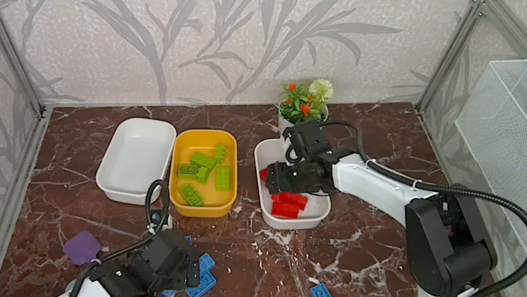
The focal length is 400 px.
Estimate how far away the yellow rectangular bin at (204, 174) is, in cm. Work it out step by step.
Physical size: about 17.4 cm
Edges: (170, 174), (237, 174)
Apparent size = 237 - 170 = 67 px
Depth = focal length * physical size / apparent size = 400 * 17.4 / 67 = 103.9 cm
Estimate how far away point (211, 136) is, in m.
1.080
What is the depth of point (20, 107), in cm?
119.7
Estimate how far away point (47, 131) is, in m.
1.178
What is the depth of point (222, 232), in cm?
96.9
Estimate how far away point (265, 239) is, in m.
0.955
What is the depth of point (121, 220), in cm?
98.8
